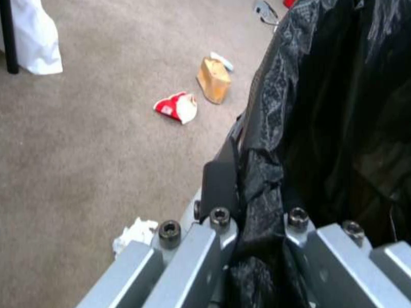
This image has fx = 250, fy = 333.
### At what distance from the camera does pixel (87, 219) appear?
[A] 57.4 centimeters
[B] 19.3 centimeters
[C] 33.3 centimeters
A

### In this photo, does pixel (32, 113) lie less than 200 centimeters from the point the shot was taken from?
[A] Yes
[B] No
A

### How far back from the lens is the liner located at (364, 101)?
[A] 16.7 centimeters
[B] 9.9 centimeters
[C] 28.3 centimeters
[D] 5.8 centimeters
A

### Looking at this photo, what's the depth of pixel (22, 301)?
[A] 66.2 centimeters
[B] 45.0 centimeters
B

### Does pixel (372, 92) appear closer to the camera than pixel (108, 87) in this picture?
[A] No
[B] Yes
B

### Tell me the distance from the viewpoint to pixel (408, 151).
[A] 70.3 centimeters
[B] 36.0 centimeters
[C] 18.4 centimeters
C

